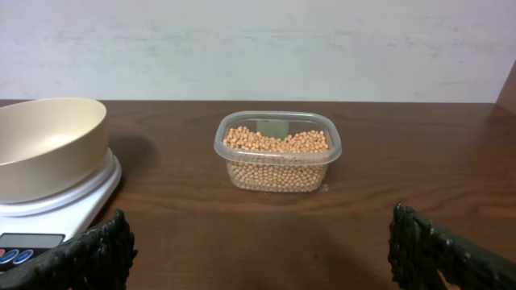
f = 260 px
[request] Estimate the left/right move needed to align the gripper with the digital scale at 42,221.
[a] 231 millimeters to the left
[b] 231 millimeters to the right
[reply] a
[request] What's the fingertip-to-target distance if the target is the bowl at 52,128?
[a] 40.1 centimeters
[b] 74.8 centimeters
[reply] a
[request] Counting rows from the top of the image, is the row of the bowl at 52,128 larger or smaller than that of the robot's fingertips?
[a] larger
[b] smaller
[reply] b
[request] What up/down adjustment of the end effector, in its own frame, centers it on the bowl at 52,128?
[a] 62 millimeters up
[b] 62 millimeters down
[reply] b
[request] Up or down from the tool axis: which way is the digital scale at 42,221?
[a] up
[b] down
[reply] b
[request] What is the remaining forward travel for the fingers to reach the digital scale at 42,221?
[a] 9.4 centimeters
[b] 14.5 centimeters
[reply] b
